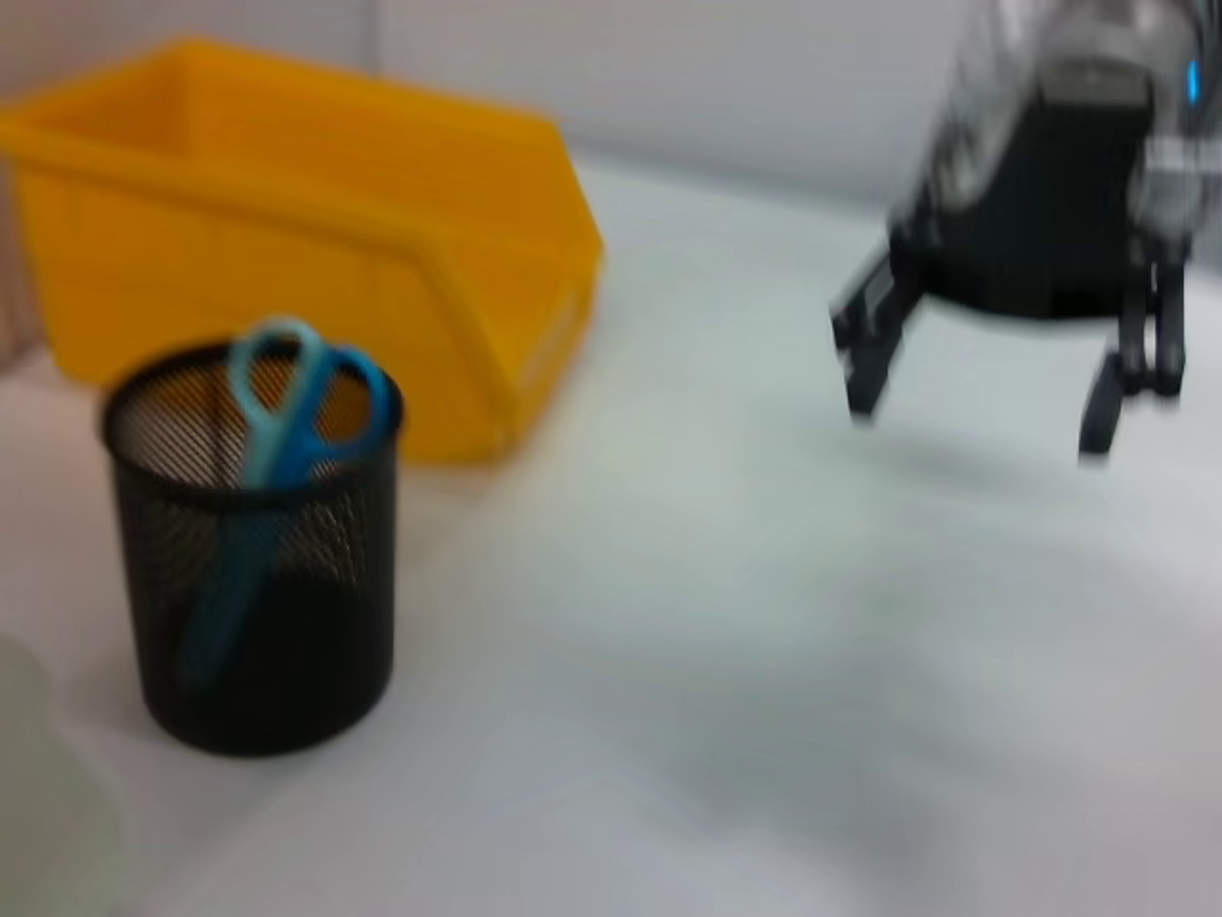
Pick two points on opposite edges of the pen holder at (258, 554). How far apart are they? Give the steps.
Physical span ≈ 7.5 cm
Edge pixels: (122, 545), (393, 558)
Apparent span = √((393 - 122)² + (558 - 545)²) = 271 px
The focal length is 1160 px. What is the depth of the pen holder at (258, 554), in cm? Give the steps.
Depth = focal length · physical span / apparent span = 1160 · 7.5 / 271 = 32.1 cm
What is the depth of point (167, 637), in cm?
33.2
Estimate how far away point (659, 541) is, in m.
0.466
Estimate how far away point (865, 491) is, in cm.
51.4
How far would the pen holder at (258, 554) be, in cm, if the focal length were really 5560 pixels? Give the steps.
Depth = focal length · physical span / apparent span = 5560 · 7.5 / 271 = 153.9 cm
